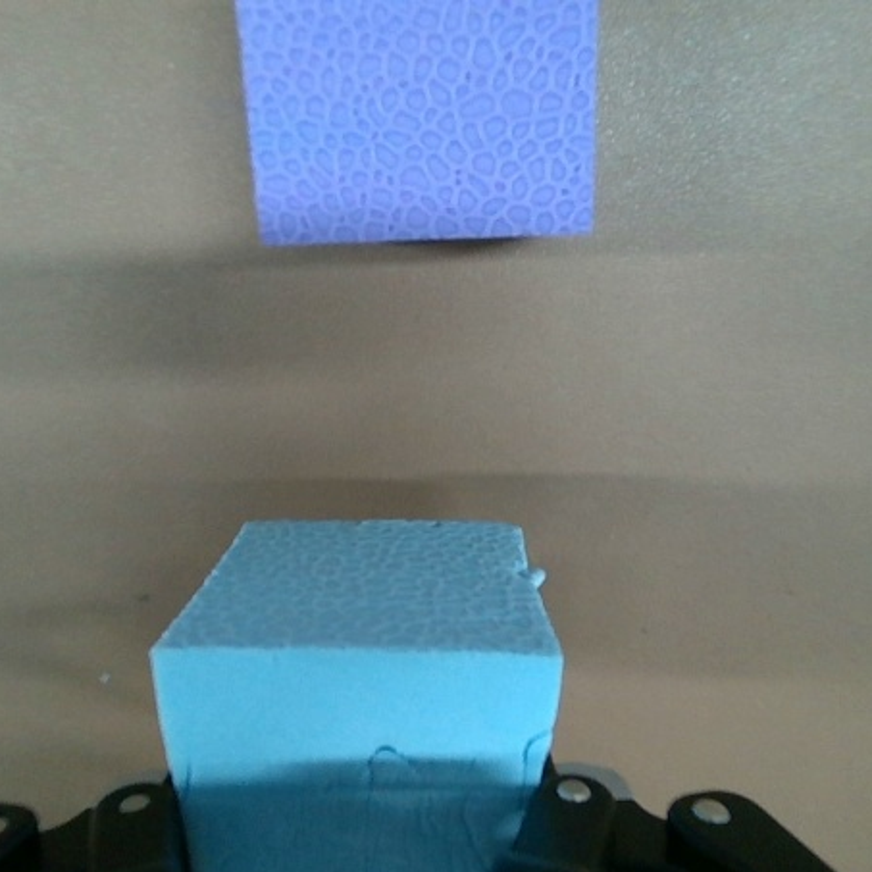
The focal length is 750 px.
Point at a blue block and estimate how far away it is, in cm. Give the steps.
Position in the image: (357, 678)
Opposite edges: (160, 722), (553, 722)
Span in pixels = 553 - 160 = 393 px
Physical span ≈ 5.9 cm
Distance from the camera = focal length × physical span / span in pixels = 750 × 5.9 / 393 = 11.3 cm
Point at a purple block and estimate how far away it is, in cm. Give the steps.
Position in the image: (412, 120)
Opposite edges: (249, 122), (593, 122)
Span in pixels = 593 - 249 = 344 px
Physical span ≈ 5.8 cm
Distance from the camera = focal length × physical span / span in pixels = 750 × 5.8 / 344 = 12.6 cm
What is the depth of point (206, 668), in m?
0.11
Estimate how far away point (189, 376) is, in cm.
20.4
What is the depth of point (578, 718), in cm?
23.1
